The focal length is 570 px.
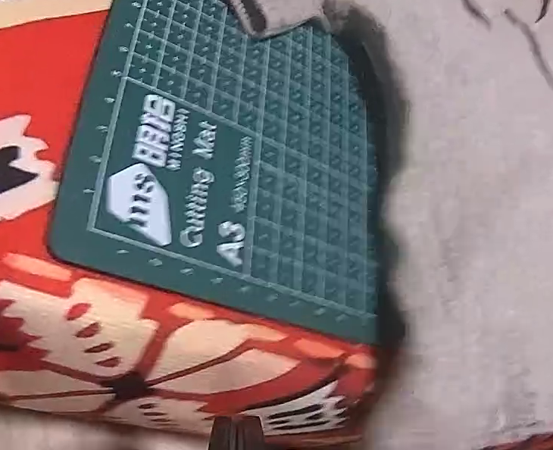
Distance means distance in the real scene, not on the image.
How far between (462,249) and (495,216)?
45 millimetres

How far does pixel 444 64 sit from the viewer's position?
0.962 feet

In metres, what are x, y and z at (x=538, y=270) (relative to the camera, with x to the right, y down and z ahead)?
(0.150, 0.022, 0.296)

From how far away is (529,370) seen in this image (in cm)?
26.0

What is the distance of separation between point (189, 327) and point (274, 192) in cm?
5.7

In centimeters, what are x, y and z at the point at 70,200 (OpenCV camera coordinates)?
(-5.5, -0.7, 14.3)

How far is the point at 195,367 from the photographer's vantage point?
0.529 ft

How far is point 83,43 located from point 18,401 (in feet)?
0.38

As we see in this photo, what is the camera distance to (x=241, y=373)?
0.17 meters

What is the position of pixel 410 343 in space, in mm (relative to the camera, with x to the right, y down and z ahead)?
(51, 44, 205)

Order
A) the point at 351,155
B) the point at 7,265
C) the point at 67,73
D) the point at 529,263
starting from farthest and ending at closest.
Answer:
the point at 529,263, the point at 351,155, the point at 67,73, the point at 7,265

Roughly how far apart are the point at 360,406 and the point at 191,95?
0.12 m

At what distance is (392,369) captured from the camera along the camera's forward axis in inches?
7.89

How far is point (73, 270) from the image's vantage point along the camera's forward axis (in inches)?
5.52

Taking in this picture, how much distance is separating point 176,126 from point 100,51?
0.03 meters

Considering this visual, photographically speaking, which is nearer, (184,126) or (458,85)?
(184,126)

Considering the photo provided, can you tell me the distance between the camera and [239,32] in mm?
203

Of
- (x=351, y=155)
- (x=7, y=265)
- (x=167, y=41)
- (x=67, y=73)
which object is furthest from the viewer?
(x=351, y=155)

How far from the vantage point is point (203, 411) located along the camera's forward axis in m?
0.17

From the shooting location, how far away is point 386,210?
0.730ft

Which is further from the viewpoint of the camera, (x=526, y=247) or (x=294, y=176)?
(x=526, y=247)

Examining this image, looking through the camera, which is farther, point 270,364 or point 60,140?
point 270,364

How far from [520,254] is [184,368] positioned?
206 mm
